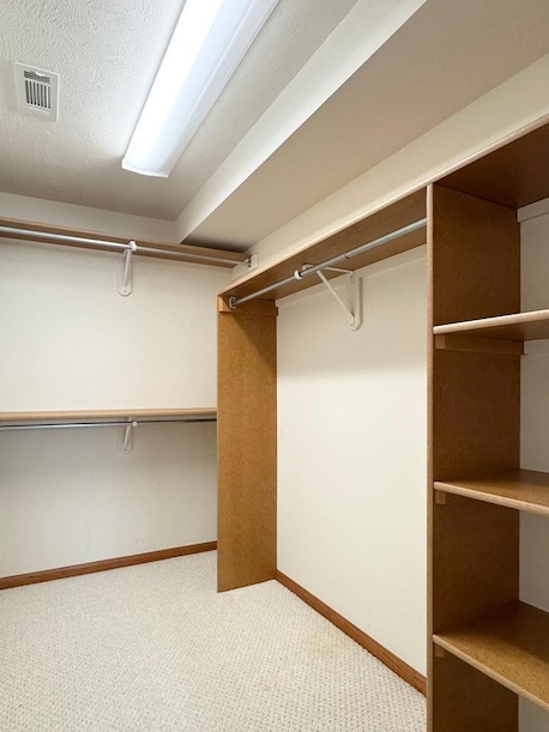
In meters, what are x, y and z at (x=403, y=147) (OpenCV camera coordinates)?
(0.51, -0.88, 1.90)

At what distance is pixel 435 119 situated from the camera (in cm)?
172

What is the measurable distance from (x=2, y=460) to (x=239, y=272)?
80.1 inches

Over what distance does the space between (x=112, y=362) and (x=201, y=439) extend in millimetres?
857

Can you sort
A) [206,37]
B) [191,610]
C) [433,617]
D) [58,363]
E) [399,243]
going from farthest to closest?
[58,363], [191,610], [399,243], [206,37], [433,617]

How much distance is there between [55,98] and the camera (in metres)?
1.81

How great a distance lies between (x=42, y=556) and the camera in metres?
2.60

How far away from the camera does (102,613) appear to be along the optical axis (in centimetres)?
222

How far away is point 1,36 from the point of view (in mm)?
1495

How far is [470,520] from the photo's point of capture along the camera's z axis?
1.32m

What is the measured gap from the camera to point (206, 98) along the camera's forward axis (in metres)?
1.77

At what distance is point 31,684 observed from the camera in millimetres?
1651

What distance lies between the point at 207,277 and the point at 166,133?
1.28 m

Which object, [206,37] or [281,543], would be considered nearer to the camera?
[206,37]

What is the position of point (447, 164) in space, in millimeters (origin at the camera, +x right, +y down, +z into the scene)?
(619, -724, 1706)

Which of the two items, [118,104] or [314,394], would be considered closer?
[118,104]

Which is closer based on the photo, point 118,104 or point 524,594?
point 524,594

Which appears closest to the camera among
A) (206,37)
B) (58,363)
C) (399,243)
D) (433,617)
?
(433,617)

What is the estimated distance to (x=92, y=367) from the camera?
2.81 metres

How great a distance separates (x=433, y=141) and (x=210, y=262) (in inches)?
66.3

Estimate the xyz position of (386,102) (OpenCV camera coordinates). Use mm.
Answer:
(374, -896, 1604)

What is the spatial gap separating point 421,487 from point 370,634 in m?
0.80

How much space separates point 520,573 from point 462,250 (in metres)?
1.04
